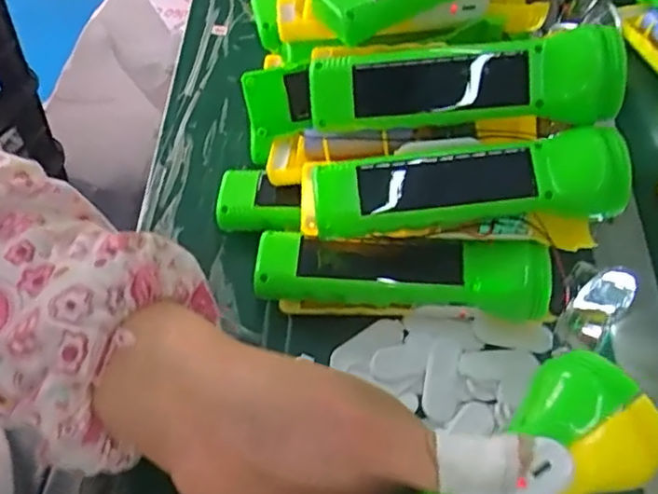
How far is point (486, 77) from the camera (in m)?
0.314
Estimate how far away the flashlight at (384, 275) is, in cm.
35.9
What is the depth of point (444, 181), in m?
0.317
